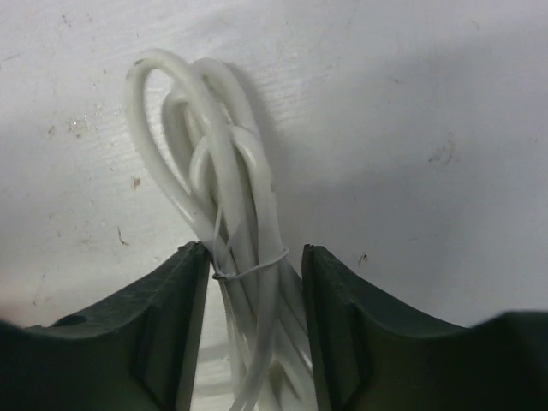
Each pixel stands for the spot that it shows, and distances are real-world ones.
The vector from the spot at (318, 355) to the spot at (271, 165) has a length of 7.8 centimeters.
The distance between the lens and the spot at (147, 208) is 16.9 centimeters.
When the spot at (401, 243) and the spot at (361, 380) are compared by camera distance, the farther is the spot at (401, 243).
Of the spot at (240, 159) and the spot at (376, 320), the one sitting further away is the spot at (240, 159).
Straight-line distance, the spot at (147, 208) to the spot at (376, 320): 12.5 centimeters.
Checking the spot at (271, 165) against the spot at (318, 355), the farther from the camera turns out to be the spot at (271, 165).
